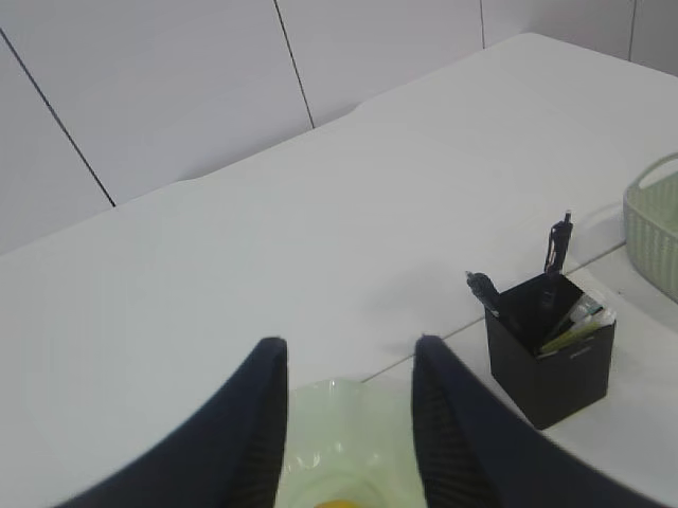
Prompt: What's the depth of the white panelled wall at <160, 86> in this frame? Answer in centimeters.
Response: 90.4cm

Prompt: Please identify which of point <338, 274> and point <328, 492> is nearest the camera.
Response: point <328, 492>

Prompt: I need to know which is nearer the camera, point <263, 274> or the plate at <350, 446>.
Response: the plate at <350, 446>

Prompt: How far is point <475, 276> from where the picture was taken? Answer in centimeters.
Response: 41.0cm

Prompt: Please tell me the depth of point <17, 357> as seen from the camera. Answer in centimeters.
Response: 71.9cm

